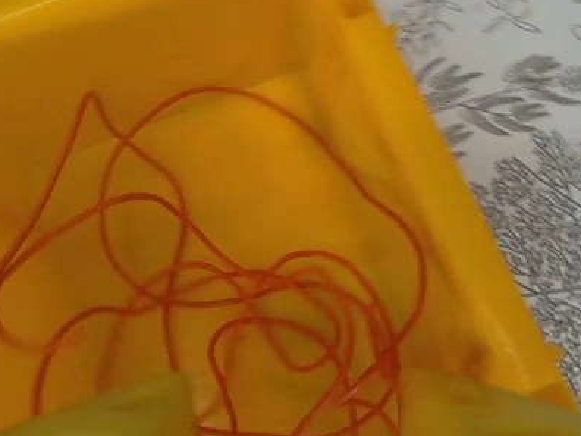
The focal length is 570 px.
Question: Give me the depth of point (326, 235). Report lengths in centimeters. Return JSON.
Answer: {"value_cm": 18.8}

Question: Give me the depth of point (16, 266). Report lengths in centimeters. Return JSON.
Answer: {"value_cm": 16.4}

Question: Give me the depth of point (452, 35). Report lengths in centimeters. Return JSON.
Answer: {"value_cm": 19.9}

